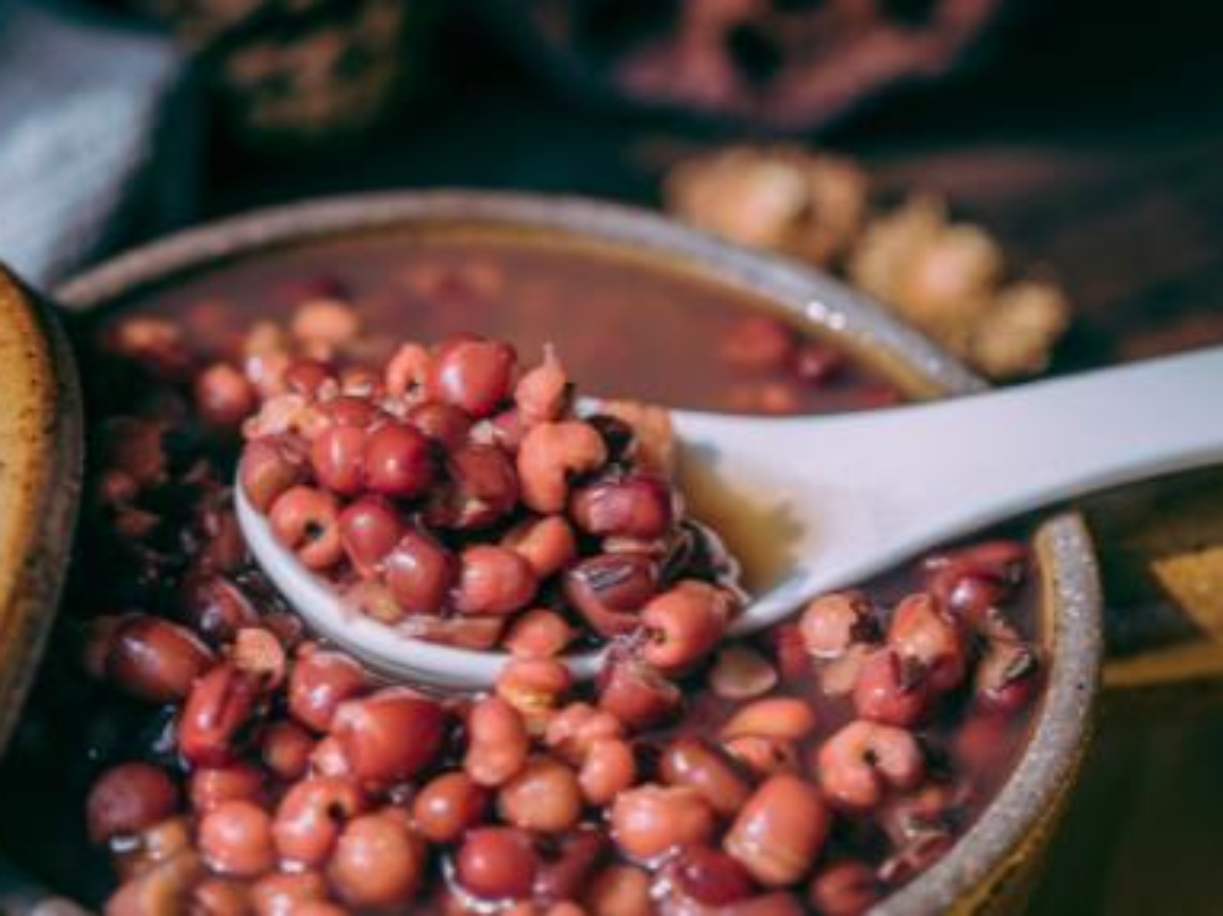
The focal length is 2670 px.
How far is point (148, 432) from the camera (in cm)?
26.4
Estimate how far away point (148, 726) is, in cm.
24.6
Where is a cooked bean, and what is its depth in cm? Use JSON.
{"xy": [659, 821], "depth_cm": 23.5}
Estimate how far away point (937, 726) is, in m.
0.248
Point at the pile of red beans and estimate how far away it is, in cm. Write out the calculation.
Position in the image: (483, 502)
Edge pixels: (247, 426), (732, 598)
Size in pixels = sqrt((732 - 247)**2 + (598 - 426)**2) = 515 px
Real size ~ 4.8 cm
Distance = focal length * real size / size in pixels = 2670 * 4.8 / 515 = 24.9 cm
